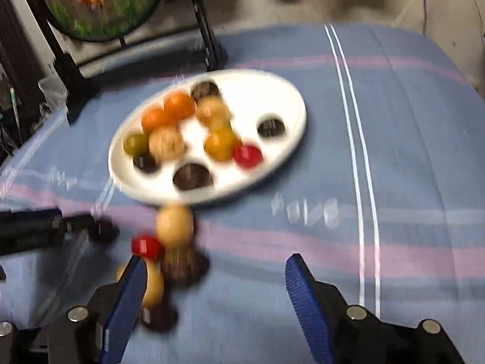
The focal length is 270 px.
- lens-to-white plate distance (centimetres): 37.3
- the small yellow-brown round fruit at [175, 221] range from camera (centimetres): 24.6
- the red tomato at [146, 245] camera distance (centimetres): 24.5
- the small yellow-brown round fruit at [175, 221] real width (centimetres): 3.5
